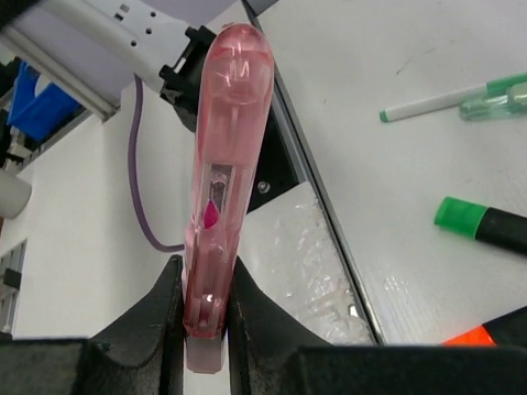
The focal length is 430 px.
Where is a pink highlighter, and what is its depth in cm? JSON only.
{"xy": [239, 66], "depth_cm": 7.7}
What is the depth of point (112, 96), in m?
0.784
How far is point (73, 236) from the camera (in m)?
0.674
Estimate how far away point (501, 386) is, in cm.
3.2
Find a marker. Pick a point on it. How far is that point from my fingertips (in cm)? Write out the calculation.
Where the fingertips would meet: pixel (208, 251), depth ~ 14.9 cm
Marker: pixel (493, 226), depth ~ 30.8 cm
Ahead = object depth - fingertip depth = 30.8 - 14.9 = 15.9 cm
Right of the fingertips ~ 20.4 cm
Down from the fingertips ~ 0.1 cm
Distance = sqrt(ahead**2 + right**2 + down**2) = sqrt(15.9**2 + 20.4**2 + 0.1**2) = 25.9 cm
